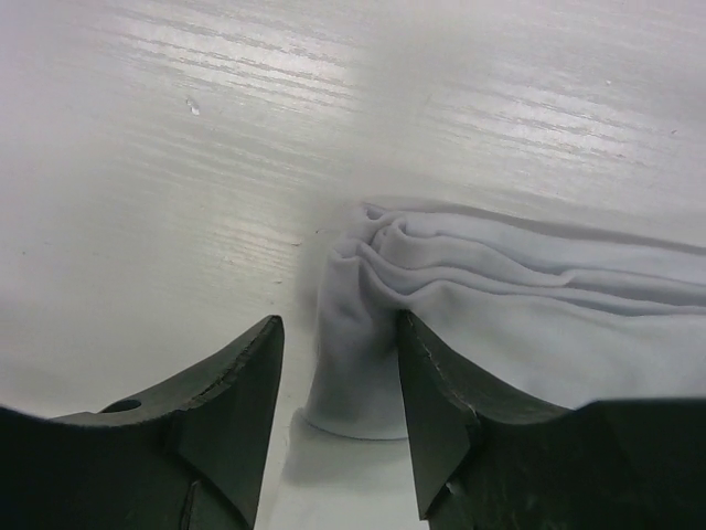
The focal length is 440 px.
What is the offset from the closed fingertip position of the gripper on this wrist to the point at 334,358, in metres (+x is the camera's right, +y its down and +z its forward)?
(-0.002, 0.013, 0.009)

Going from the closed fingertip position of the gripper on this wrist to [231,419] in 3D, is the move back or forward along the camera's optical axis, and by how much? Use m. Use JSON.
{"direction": "back", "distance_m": 0.061}

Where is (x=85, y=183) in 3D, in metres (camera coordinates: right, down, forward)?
(-0.095, -0.030, 0.152)

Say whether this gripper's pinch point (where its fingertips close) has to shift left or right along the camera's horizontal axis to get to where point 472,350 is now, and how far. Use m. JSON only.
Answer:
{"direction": "right", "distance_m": 0.047}

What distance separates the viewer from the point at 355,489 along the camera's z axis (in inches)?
7.47

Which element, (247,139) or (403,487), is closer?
(247,139)

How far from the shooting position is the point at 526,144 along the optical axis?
139mm

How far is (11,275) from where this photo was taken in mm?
166

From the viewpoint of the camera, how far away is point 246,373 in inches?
3.96

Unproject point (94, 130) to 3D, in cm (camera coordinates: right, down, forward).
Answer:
(-8.8, -4.6, 14.5)

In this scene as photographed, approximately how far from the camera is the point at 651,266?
14.5cm

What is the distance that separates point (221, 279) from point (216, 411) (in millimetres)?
89

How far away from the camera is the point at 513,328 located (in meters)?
0.148

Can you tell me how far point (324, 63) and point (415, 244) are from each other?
63mm

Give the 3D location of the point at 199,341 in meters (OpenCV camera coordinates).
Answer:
(-0.062, 0.029, 0.173)

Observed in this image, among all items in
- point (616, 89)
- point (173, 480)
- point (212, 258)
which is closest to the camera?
point (173, 480)

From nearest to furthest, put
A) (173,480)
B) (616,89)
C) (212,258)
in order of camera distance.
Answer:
(173,480)
(616,89)
(212,258)

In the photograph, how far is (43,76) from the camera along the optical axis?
0.139 meters

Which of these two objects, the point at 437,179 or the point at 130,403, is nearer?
the point at 130,403

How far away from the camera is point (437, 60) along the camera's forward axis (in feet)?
0.432

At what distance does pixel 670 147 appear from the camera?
137 mm

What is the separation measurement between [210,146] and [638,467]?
0.471 feet

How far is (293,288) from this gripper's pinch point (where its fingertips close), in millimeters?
24

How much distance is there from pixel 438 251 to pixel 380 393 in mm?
59

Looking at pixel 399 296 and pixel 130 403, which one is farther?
pixel 399 296

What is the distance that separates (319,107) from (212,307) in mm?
84

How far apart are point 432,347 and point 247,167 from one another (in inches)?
3.37
